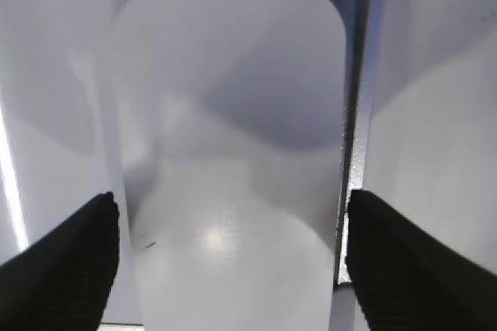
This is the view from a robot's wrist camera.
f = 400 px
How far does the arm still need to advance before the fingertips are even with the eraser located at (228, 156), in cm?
0.6
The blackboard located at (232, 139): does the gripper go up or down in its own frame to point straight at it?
up
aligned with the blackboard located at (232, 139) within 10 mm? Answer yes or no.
No
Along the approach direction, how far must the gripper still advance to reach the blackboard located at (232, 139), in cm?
0.6
